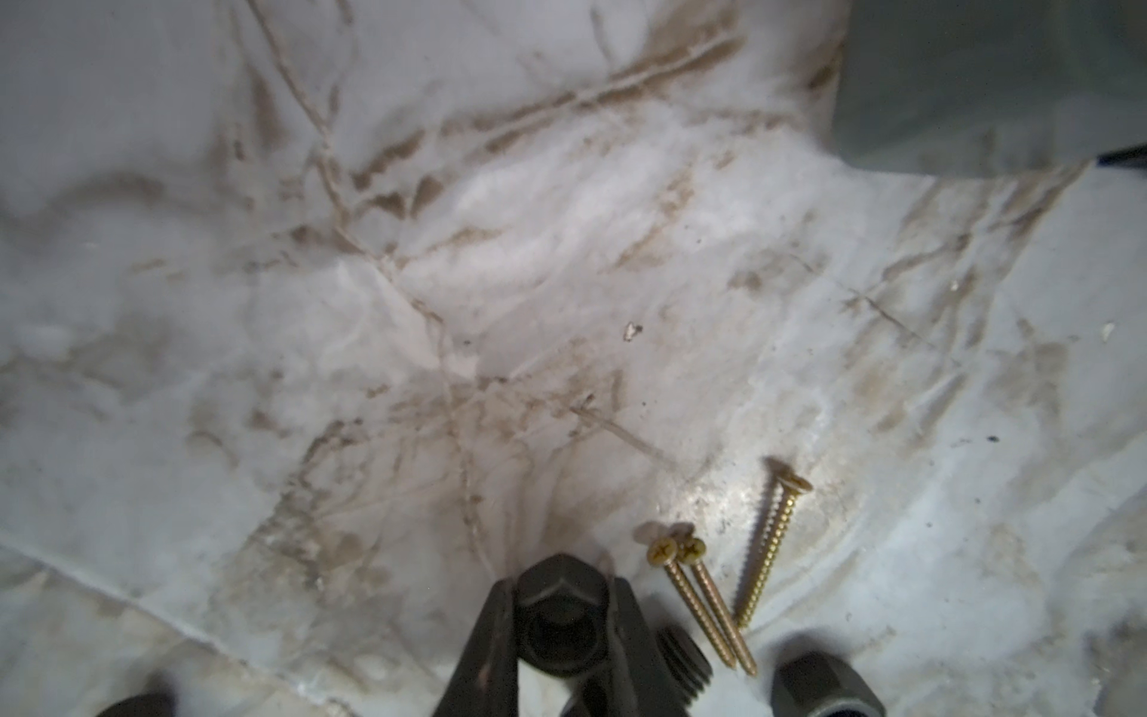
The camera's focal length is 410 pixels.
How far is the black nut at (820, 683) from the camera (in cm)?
9.3
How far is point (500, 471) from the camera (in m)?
0.092
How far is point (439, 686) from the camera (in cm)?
10.3
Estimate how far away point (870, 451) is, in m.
0.092
